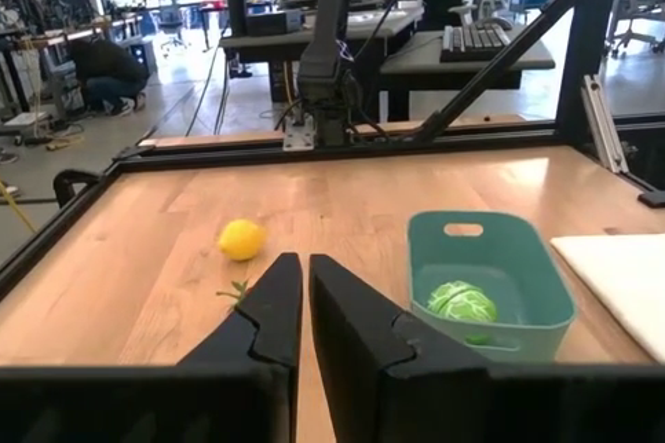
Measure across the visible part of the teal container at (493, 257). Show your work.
Physical span ≈ 12.4 cm
Opposite edges: (410, 286), (565, 286)
Span in pixels = 565 - 410 = 155 px
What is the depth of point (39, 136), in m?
3.636
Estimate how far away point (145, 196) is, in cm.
66.2
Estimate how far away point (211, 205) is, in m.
0.611
